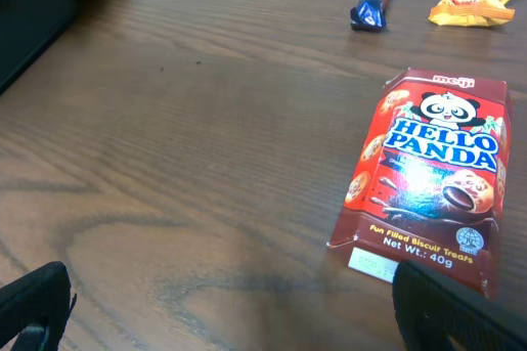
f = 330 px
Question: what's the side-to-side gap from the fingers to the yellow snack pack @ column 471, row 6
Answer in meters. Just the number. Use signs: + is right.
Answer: 0.215

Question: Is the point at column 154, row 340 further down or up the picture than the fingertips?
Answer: down

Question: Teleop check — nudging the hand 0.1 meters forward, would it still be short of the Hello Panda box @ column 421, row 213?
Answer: nope

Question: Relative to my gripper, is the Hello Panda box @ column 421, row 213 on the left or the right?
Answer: right

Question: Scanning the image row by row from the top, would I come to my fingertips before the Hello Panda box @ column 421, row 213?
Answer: nope

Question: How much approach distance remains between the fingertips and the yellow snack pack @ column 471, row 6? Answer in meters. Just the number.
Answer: 0.253

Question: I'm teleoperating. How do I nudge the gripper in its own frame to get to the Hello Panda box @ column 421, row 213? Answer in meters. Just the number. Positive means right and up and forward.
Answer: [0.098, -0.020, 0.071]

